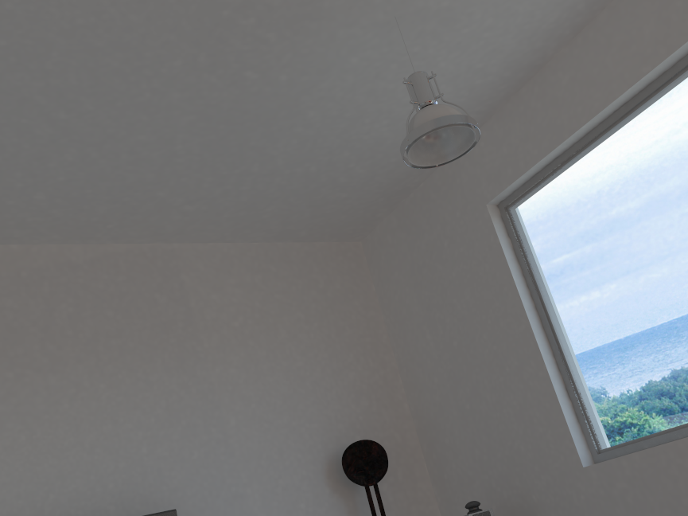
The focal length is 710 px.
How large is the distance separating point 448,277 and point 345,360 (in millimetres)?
1070

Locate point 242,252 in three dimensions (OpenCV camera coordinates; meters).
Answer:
(-0.80, -0.04, 5.57)

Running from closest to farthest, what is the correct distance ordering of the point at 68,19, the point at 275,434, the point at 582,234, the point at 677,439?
the point at 68,19
the point at 677,439
the point at 582,234
the point at 275,434

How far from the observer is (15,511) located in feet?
13.2

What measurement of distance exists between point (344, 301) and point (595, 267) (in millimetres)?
2179

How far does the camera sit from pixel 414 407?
5.59m

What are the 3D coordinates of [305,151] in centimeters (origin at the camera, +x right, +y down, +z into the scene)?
(-25, -69, 461)

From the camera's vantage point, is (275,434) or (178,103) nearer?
(178,103)

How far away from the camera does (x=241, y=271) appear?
216 inches

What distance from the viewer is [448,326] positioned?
5236mm

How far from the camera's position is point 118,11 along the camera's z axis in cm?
313

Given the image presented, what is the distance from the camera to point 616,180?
163 inches

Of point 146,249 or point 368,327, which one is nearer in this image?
point 146,249

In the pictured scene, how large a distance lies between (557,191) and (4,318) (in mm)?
3625

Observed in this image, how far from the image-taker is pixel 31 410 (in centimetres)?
430

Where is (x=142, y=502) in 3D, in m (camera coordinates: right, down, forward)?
(-1.26, 1.54, 4.36)

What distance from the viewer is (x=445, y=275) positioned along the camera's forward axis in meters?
5.26

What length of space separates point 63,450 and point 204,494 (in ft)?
3.09

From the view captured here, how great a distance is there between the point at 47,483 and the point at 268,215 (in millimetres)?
2358

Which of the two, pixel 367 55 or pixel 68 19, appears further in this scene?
pixel 367 55

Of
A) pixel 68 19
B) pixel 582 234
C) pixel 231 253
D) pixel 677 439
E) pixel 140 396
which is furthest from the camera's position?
pixel 231 253

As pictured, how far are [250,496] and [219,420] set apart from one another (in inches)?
21.7

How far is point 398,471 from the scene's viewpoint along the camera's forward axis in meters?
5.34
